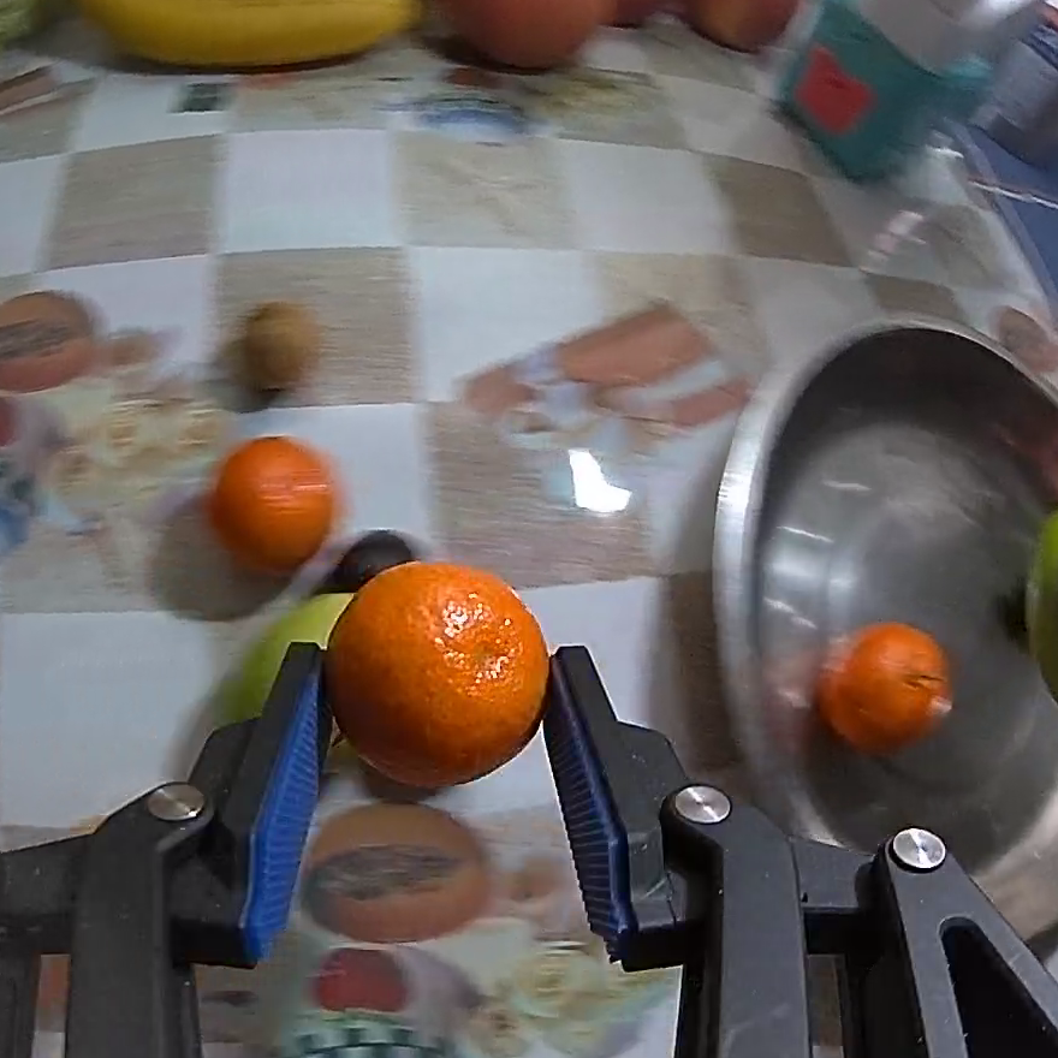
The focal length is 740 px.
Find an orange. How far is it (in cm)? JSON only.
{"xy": [438, 672], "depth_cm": 10.4}
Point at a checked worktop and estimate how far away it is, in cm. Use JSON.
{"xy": [81, 682], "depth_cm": 18.4}
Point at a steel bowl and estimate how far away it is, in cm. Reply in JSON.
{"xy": [778, 489], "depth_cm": 22.0}
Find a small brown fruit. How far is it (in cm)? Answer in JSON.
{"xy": [275, 345], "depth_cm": 20.9}
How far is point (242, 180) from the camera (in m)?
0.257
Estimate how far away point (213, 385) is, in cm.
22.4
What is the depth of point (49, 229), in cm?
24.1
